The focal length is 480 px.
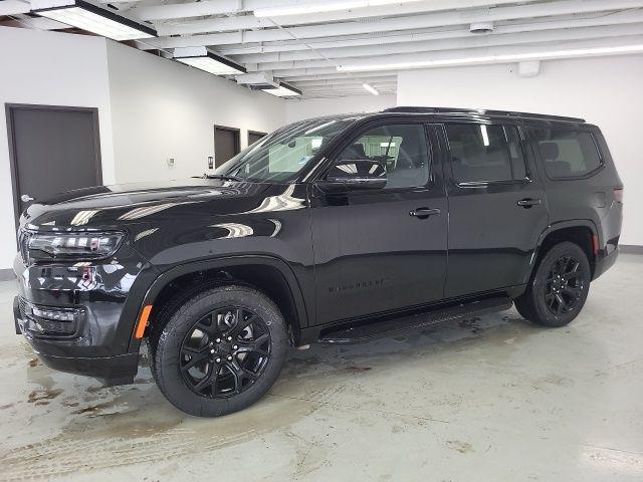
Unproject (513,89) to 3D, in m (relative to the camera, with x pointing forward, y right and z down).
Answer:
(7.93, 3.18, -2.50)

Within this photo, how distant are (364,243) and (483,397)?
45.1 inches

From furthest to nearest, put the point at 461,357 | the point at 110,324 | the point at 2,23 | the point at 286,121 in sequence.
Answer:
the point at 286,121 → the point at 2,23 → the point at 461,357 → the point at 110,324

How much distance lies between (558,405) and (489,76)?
21.8 ft

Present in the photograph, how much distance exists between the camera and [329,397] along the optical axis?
2.83 meters

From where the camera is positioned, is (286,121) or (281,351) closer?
(281,351)

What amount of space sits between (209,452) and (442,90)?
296 inches

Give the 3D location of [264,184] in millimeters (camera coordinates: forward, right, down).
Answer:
(2682, -317, -317)

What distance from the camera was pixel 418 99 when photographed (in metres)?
8.55

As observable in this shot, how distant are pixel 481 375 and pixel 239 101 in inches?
345

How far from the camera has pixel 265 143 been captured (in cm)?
340

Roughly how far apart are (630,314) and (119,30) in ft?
20.7

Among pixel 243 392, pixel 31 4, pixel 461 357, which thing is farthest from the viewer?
pixel 31 4

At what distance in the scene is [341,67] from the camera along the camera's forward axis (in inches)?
333

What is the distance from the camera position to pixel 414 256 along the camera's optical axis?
297 centimetres

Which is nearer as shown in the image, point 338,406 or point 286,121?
point 338,406

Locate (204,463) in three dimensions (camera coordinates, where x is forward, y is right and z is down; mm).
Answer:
(2197, -536, 1018)

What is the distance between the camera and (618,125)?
7414 mm

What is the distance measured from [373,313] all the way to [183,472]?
136 centimetres

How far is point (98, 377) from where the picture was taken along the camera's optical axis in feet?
7.52

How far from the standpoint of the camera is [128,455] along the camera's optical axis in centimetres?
226

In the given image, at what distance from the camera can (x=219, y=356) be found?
2518 millimetres

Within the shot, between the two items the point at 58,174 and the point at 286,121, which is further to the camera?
the point at 286,121
